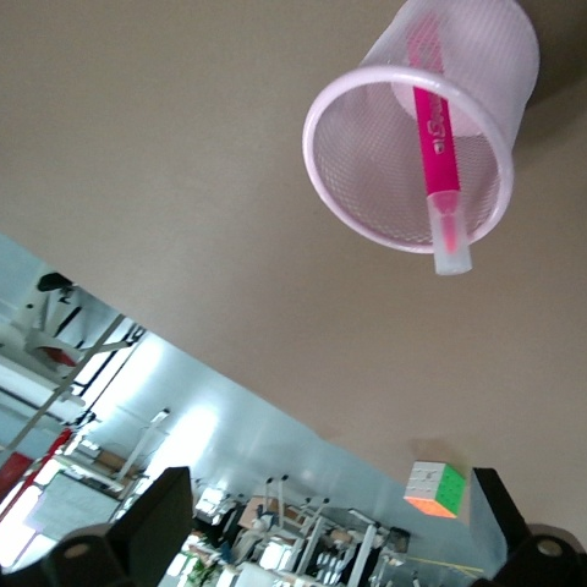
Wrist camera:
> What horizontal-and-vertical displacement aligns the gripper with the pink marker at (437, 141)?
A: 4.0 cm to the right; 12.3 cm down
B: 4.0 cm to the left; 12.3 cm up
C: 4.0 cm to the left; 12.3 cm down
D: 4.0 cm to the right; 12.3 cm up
D
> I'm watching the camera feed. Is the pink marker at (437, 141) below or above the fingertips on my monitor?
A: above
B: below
A
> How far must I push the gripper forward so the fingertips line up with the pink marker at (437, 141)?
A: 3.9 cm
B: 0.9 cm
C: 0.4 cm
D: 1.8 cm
A
